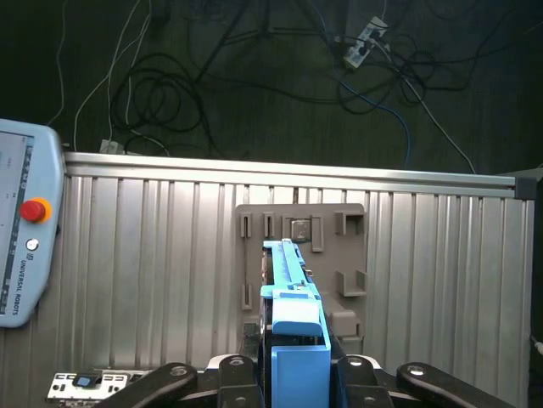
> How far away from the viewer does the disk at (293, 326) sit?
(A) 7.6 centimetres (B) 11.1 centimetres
B
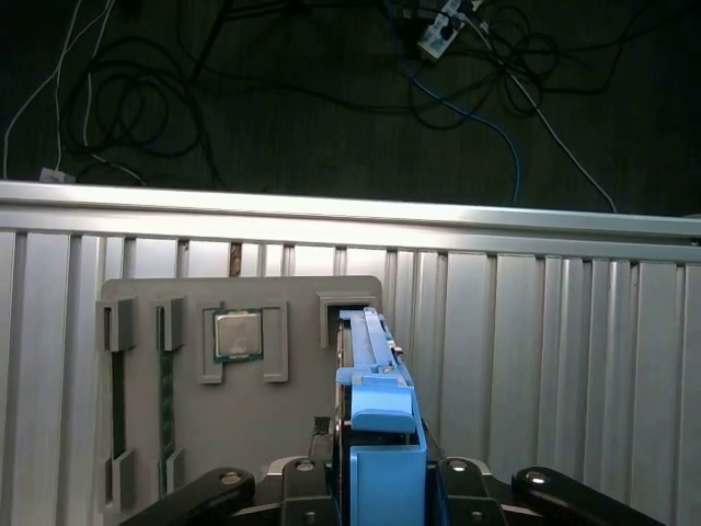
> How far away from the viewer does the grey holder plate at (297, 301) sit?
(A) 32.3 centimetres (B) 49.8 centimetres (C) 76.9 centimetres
A
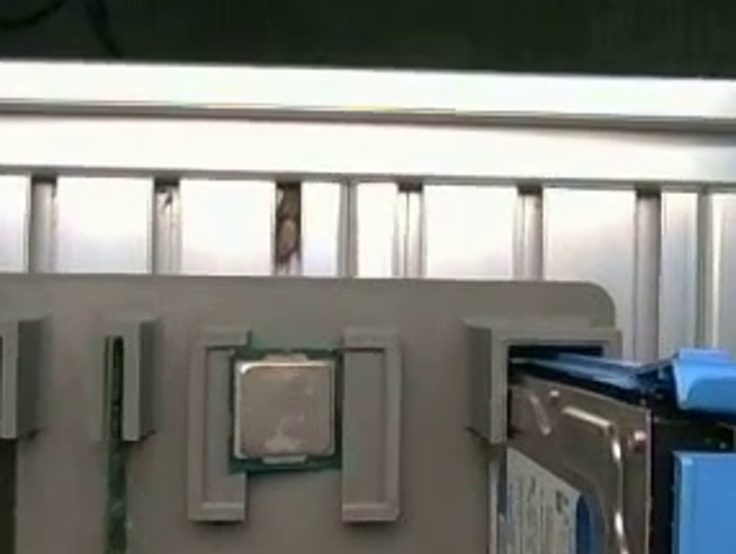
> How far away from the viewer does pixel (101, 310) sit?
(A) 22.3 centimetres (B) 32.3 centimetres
B
